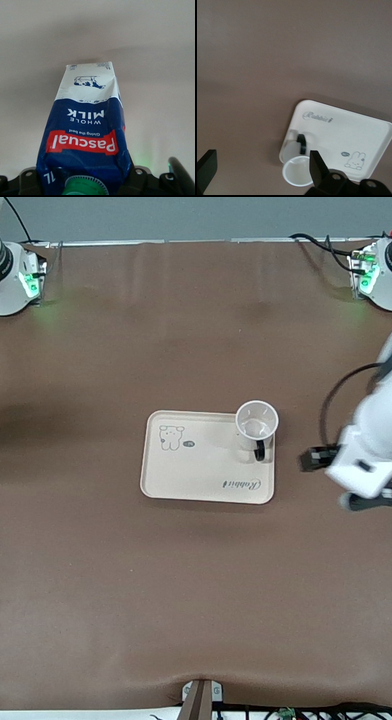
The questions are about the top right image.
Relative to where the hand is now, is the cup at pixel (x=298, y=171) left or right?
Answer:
Right, no doubt.
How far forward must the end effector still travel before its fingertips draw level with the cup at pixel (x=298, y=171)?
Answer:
27.6 centimetres along the approach axis.
